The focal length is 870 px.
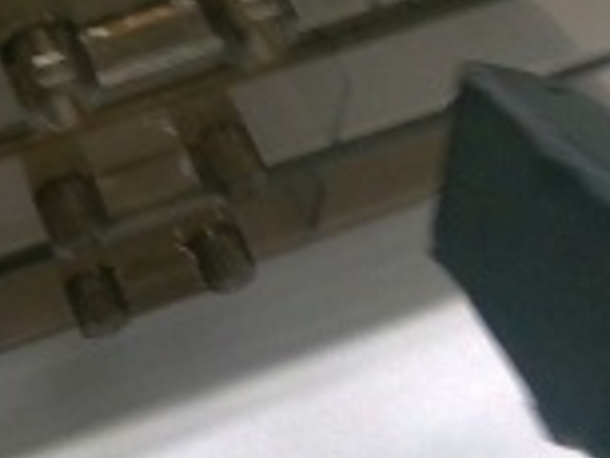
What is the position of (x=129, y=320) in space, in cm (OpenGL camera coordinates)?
(-3.3, -1.7, -16.0)

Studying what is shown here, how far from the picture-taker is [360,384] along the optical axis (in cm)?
17.6

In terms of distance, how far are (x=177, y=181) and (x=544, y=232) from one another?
0.060m

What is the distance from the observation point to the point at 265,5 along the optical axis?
0.106 meters

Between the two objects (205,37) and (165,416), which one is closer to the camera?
(205,37)

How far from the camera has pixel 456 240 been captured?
0.376 feet

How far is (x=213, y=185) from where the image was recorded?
137mm

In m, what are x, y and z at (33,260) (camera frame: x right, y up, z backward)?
(-0.047, -0.006, -0.146)

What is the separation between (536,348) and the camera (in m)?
0.101

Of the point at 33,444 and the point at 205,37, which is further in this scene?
the point at 33,444

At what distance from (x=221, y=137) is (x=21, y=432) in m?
0.073

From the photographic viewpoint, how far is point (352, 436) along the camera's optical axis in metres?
0.171

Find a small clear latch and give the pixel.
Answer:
(137, 153)

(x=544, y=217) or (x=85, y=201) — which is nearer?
(x=544, y=217)

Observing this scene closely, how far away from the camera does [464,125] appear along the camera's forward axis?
4.35 inches

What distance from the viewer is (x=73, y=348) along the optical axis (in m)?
0.172

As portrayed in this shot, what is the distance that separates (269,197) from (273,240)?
0.019 m
